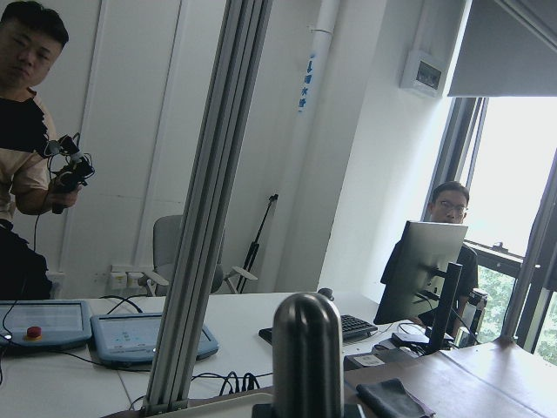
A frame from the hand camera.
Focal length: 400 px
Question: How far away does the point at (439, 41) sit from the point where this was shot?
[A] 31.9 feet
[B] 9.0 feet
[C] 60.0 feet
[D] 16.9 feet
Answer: B

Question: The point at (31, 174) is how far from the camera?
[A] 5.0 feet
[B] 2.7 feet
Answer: A

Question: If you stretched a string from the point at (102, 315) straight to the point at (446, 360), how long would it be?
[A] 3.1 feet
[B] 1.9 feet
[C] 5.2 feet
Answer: A

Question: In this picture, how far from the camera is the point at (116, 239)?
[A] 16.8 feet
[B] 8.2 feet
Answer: B

